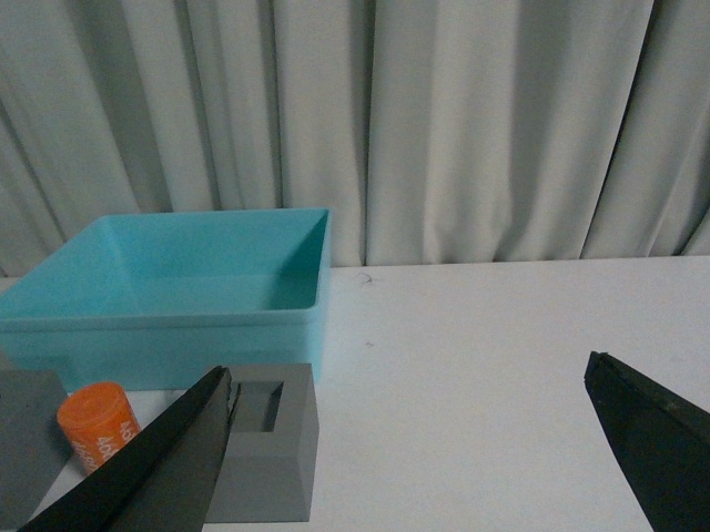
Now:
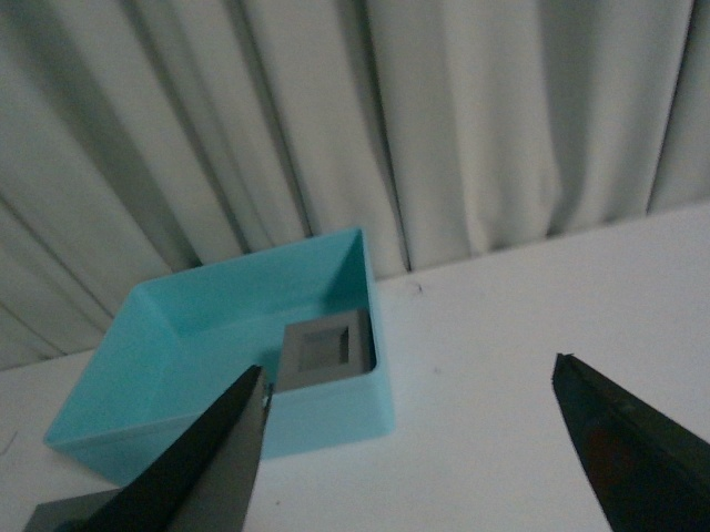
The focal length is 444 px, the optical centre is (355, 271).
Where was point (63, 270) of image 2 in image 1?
[33, 186]
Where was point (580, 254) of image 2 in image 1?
[518, 281]
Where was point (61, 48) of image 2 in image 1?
out of view
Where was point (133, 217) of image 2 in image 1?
[118, 150]
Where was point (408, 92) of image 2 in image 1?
[395, 93]
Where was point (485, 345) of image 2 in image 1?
[417, 334]
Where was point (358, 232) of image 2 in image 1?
[325, 212]
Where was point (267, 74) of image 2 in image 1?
[277, 46]
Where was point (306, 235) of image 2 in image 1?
[277, 207]
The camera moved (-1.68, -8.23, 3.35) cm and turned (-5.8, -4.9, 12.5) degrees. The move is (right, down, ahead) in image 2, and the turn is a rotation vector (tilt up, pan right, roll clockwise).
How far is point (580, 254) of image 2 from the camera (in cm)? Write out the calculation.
In image 1: (518, 281)
Lens distortion: small
Without the rotation = (518, 281) rotated by (5.8, 4.9, -12.5) degrees = (557, 194)
Parallax in y = 194 - 254 = -60 px
Pixels from centre = 194 - 271 = -77 px
Depth = (focal length · move down - pixels from centre · move ahead) / parallax = (444 · (-8.23) - (-77) · 3.35) / (-60) = (-3654.12 - (-257.95)) / (-60) = -3396.17 / (-60) = 56.6 cm
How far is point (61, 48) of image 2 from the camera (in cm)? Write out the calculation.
In image 1: out of view, so can't triangulate
Estimated depth ≈ 41.8 cm
